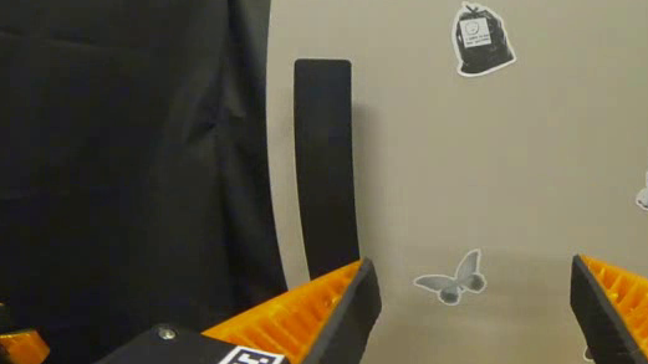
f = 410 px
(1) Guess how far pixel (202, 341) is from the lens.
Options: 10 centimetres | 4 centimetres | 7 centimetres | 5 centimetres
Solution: 10 centimetres
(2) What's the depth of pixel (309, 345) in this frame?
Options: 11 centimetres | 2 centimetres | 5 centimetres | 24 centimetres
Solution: 11 centimetres
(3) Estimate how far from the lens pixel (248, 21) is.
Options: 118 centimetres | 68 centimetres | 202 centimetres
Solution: 118 centimetres
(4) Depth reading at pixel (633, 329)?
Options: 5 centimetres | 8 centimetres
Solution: 8 centimetres
